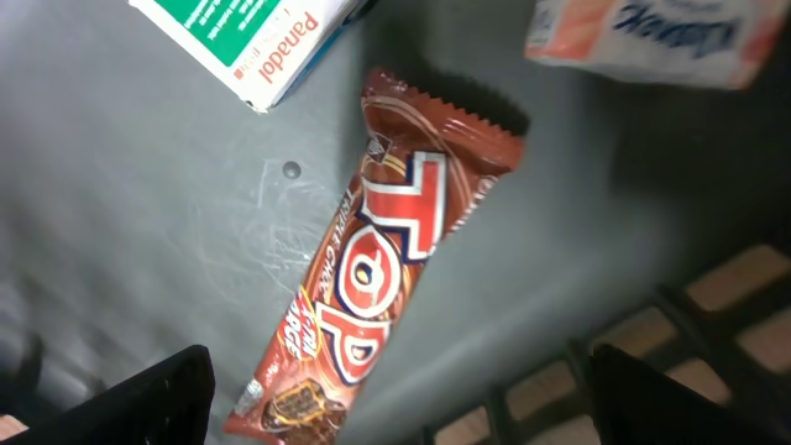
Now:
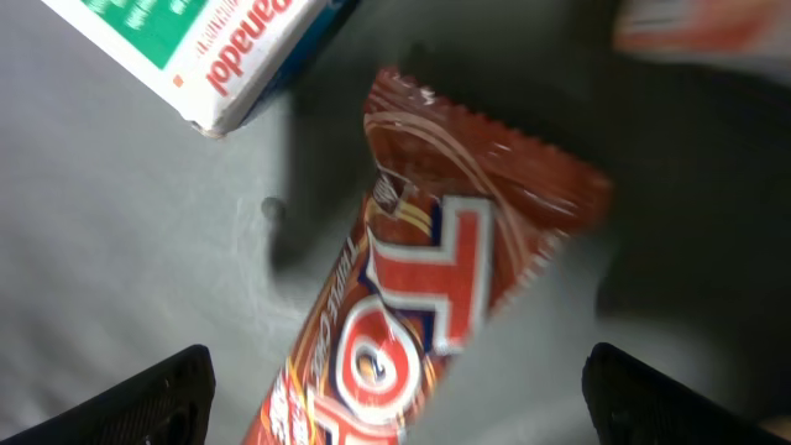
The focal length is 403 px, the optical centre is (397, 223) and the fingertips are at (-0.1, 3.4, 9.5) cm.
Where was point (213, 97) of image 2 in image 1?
[263, 84]
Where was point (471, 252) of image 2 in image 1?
[433, 188]
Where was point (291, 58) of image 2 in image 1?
[312, 60]
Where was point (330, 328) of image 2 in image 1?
[335, 253]
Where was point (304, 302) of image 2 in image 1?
[312, 244]
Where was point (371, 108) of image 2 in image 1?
[366, 93]
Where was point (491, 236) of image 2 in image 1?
[446, 177]
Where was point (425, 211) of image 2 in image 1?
[402, 161]
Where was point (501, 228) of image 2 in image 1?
[452, 172]
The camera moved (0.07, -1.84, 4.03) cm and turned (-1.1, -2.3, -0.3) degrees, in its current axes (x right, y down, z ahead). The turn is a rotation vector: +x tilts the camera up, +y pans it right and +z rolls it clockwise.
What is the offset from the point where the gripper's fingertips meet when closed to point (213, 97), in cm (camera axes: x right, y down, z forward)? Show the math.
Same point in image 1: (263, 84)
Lens distortion: small
Corrected for the turn = (263, 84) rotated by (1.1, 2.3, 0.3) degrees = (281, 76)
Parallax in x = 281 - 213 = 68 px
Pixels from centre = 281 - 397 = -116 px
Depth = (focal length · move right - pixels from centre · move ahead) / parallax = (403 · 0.07 - (-116) · 4.03) / 68 = (28.21 - (-467.48)) / 68 = 495.69 / 68 = 7.3 cm
Right of the camera = (x - centre x) · depth / focal length = (213 - 397) · 7.3 / 403 = -3.3 cm
Down from the camera = (y - centre y) · depth / focal length = (97 - 223) · 7.3 / 403 = -2.3 cm
From the fingertips = (right, down, depth) - fingertips = (-3.3, -2.3, 7.3) - (-0.1, 3.4, 9.5) = (-3.2, -5.7, -2.2) cm
Between the fingers? no
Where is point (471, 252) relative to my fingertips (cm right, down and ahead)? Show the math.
Same point in image 1: (433, 188)
Lens distortion: small
Corrected for the turn = (433, 188) rotated by (1.1, 2.3, 0.3) degrees = (450, 180)
Parallax in y = 180 - 252 = -72 px
Pixels from centre = 180 - 223 = -43 px
Depth = (focal length · move down - pixels from centre · move ahead) / parallax = (403 · (-1.84) - (-43) · 4.03) / (-72) = (-741.52 - (-173.29)) / (-72) = -568.23 / (-72) = 7.9 cm
Right of the camera = (x - centre x) · depth / focal length = (471 - 397) · 7.9 / 403 = 1.5 cm
Down from the camera = (y - centre y) · depth / focal length = (252 - 223) · 7.9 / 403 = 0.6 cm
From the fingertips = (right, down, depth) - fingertips = (1.5, 0.6, 7.9) - (-0.1, 3.4, 9.5) = (1.6, -2.8, -1.6) cm
Between the fingers? no
